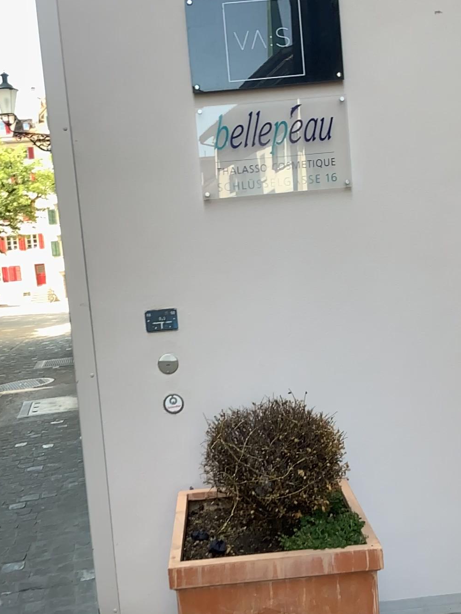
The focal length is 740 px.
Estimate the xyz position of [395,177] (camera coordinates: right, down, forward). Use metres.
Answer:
(0.56, -0.44, 2.52)

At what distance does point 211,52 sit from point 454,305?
1185mm

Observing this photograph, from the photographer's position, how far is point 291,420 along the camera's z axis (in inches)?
81.3

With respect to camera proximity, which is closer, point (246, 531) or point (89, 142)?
point (246, 531)

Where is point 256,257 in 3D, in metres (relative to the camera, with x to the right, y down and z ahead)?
(0.09, -0.17, 2.53)

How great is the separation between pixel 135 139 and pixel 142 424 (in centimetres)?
97

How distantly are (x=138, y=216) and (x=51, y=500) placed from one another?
2269 mm

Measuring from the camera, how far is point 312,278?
2.54 metres

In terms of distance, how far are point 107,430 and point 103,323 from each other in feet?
1.21

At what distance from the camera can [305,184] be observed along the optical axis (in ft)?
8.25

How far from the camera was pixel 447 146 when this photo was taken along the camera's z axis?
252 cm

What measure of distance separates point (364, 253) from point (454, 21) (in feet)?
2.72

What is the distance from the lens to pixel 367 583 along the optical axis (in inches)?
76.8

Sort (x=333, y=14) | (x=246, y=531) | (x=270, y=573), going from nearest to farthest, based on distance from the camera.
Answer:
(x=270, y=573) < (x=246, y=531) < (x=333, y=14)

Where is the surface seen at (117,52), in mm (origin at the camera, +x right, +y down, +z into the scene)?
(-375, -846, 2487)

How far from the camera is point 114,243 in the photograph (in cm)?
252

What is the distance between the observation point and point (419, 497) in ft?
8.47

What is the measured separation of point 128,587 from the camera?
2560 millimetres

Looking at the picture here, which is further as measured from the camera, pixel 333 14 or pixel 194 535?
pixel 333 14

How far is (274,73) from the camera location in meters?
2.47

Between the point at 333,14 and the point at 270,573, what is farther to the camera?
the point at 333,14

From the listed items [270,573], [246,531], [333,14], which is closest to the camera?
[270,573]

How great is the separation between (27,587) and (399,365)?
181cm
